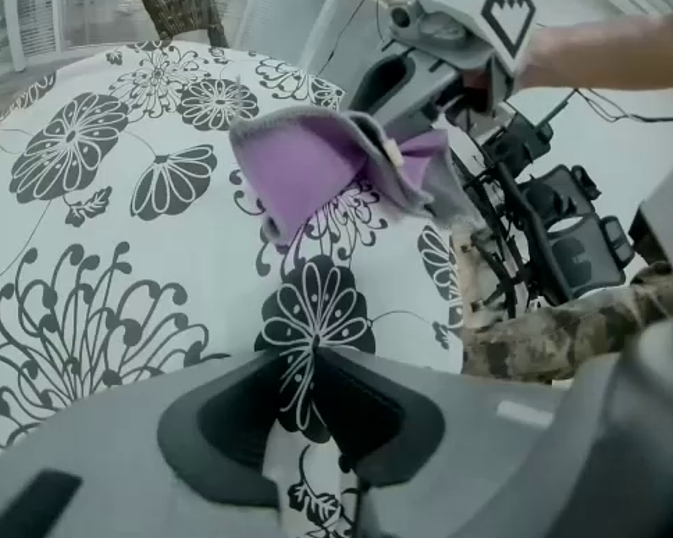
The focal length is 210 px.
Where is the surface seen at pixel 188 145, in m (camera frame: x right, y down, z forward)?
(-0.093, -0.080, 0.100)

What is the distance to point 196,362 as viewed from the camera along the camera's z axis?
76mm

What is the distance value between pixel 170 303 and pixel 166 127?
12.1 cm

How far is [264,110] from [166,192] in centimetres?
11.4

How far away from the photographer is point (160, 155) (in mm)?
89

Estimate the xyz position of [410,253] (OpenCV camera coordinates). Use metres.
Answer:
(0.054, -0.011, 0.153)

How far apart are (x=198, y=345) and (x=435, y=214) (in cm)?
19.1

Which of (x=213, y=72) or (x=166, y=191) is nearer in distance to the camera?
(x=166, y=191)

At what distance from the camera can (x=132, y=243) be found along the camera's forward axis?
7.2cm

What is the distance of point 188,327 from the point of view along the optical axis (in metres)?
0.078

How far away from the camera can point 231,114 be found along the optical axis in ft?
0.407

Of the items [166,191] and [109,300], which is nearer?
[109,300]

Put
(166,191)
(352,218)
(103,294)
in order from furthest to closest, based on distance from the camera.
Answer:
(352,218)
(166,191)
(103,294)

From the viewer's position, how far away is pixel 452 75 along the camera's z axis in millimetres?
104

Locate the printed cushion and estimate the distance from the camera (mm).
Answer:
(102, 243), 62 mm

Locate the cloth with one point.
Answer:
[309,173]

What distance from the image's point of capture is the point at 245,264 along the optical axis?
0.327ft

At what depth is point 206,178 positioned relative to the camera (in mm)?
101
